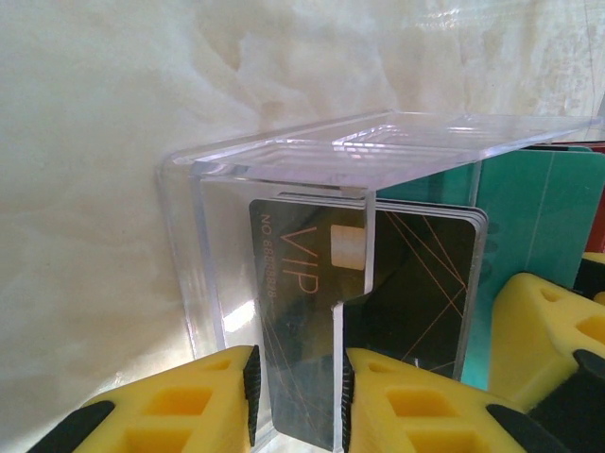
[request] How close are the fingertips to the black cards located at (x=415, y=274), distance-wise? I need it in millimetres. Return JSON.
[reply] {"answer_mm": 37}
